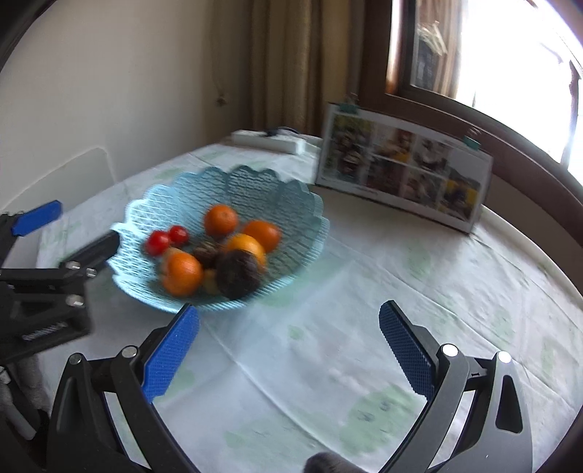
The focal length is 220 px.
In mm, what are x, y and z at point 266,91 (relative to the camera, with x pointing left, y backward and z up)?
(89, -722, 572)

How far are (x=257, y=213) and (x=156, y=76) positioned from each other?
26.82 inches

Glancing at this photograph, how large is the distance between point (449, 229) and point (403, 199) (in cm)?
9.5

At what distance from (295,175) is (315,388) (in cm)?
34.0

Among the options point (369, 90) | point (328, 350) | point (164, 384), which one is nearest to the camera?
point (164, 384)

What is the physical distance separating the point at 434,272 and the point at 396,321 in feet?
0.621

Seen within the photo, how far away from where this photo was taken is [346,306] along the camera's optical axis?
19.5 cm

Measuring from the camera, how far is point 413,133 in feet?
0.908

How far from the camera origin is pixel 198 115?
0.690 metres

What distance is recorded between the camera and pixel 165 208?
24.8 cm

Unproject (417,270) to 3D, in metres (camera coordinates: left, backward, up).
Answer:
(-0.150, -0.232, -0.035)

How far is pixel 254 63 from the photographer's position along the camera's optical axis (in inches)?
25.50

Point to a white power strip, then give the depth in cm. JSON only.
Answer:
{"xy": [269, 140], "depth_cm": 48.4}

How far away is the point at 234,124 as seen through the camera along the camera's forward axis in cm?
81.1

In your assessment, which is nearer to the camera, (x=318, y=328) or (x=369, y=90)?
(x=318, y=328)

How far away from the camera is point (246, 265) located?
156 millimetres

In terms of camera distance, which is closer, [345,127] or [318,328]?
[318,328]

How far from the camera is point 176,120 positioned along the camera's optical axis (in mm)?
641

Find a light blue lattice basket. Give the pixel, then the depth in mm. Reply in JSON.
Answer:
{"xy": [262, 189], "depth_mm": 278}

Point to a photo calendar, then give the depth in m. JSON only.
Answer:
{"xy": [400, 181], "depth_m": 0.312}
